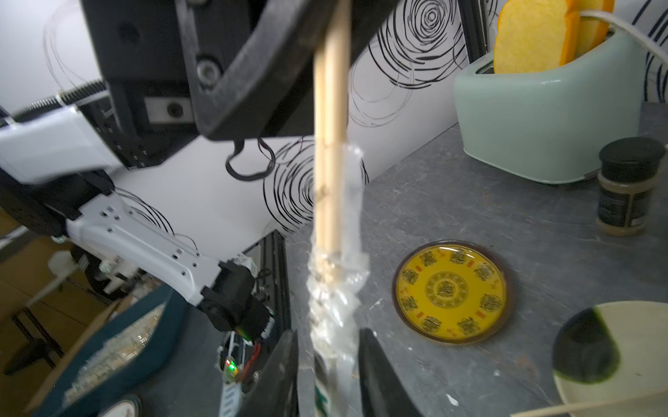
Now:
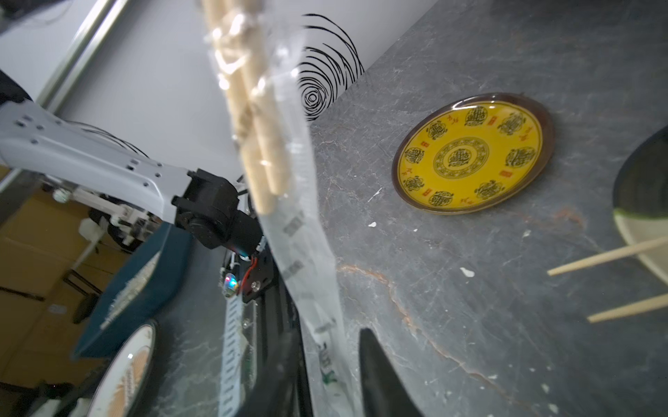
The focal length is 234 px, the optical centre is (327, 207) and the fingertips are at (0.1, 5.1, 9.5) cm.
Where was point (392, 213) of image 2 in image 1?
[390, 326]
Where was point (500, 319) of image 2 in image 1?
out of view
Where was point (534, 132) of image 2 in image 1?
[500, 285]
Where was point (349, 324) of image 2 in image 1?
out of view
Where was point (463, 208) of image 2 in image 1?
[449, 339]
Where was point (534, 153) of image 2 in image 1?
[500, 303]
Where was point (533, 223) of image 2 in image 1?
[501, 365]
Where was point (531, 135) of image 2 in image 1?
[498, 286]
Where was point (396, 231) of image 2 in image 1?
[394, 346]
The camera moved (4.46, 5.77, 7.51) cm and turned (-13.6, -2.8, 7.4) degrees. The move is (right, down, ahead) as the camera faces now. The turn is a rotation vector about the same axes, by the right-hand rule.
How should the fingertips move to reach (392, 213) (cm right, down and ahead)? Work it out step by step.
In image 1: (390, 326)
Lens distortion: small, but non-square pixels can throw off triangulation
Estimated depth ≈ 28.5 cm
Right of the camera = (x - centre x) · depth / focal length = (392 - 327) · 28.5 / 234 = 7.9 cm
Down from the camera = (y - centre y) · depth / focal length = (213 - 207) · 28.5 / 234 = 0.7 cm
From the fingertips = (right, down, depth) - fingertips = (7.9, 0.7, 28.5) - (0.1, 5.1, 9.5) = (7.8, -4.4, 19.0) cm
Is that point where the fingertips would close? no
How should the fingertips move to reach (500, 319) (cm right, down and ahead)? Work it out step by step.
In image 1: out of view, so can't triangulate
Estimated depth ≈ 17.5 cm
Right of the camera ≈ 13.0 cm
Down from the camera ≈ 7.8 cm
From the fingertips = (right, down, depth) - fingertips = (13.0, 7.8, 17.5) - (0.1, 5.1, 9.5) = (12.9, 2.7, 8.0) cm
Is that point where the fingertips would close? no
